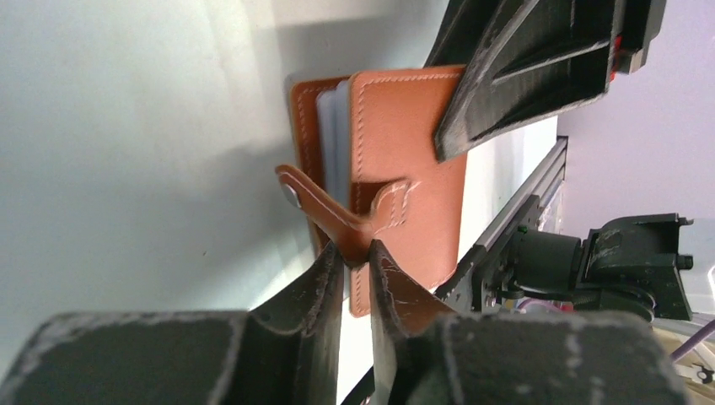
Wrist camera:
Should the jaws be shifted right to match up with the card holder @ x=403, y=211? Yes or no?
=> Yes
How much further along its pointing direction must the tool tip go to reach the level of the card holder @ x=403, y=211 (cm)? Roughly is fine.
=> 1cm
